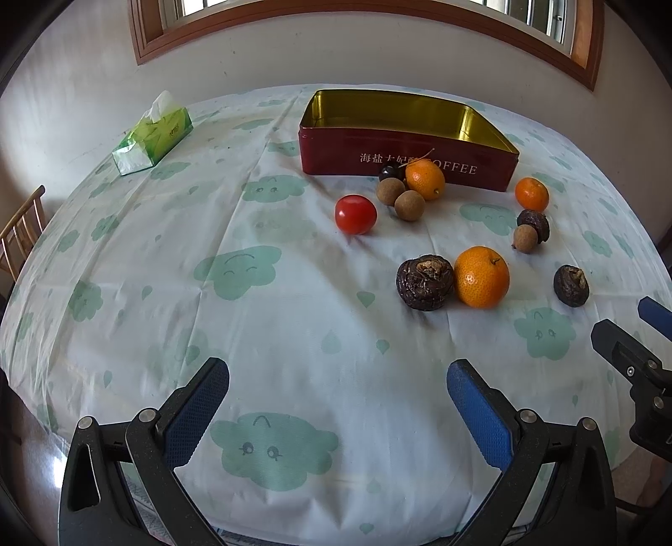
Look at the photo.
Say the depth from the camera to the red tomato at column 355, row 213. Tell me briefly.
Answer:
Approximately 17.8cm.
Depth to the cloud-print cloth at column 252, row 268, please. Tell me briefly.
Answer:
It's 17.8cm away.
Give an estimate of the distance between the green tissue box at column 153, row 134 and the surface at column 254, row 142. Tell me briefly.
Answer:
It's about 18.1cm.
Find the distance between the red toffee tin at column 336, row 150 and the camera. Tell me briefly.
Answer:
Depth: 21.5cm.
